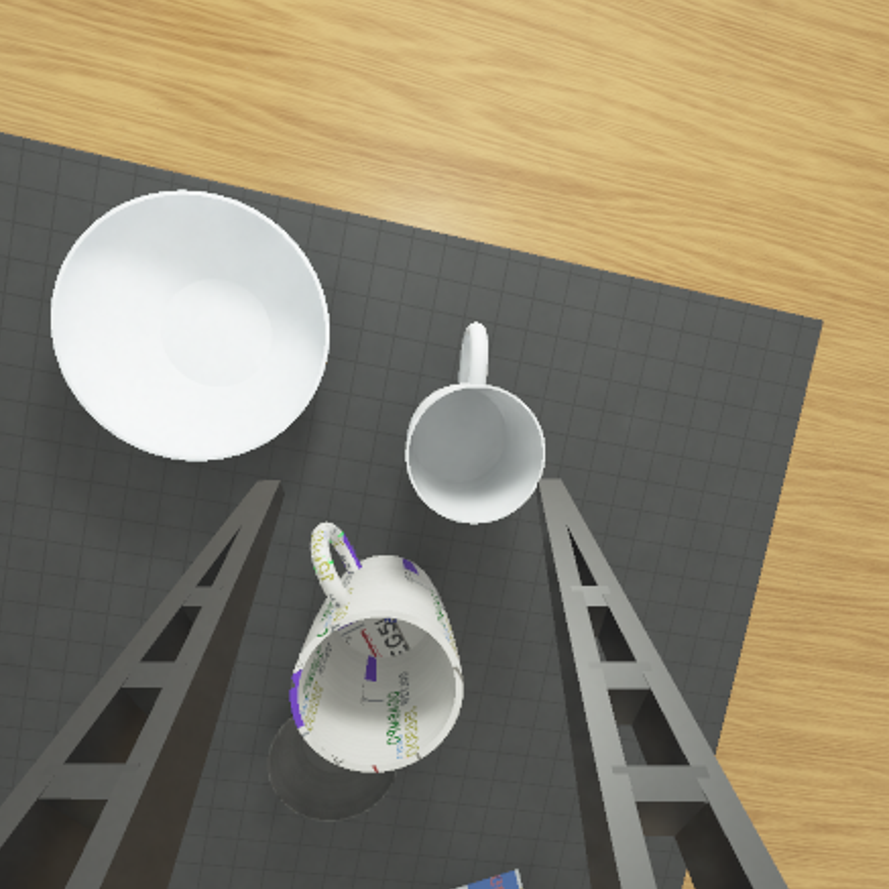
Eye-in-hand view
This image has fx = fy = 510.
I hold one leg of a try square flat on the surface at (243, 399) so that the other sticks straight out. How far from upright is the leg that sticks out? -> About 26°.
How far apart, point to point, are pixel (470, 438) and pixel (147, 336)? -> About 22.0 cm.
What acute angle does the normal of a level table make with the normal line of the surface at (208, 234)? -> About 35°.
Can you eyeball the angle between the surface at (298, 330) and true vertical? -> About 59°.
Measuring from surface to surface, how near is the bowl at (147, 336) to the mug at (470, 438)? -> About 6.0 cm.
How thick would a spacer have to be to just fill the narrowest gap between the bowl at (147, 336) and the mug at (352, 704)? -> About 5.8 cm.
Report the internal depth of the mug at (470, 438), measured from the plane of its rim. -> About 8.3 cm.
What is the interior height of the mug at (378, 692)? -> About 9.2 cm.
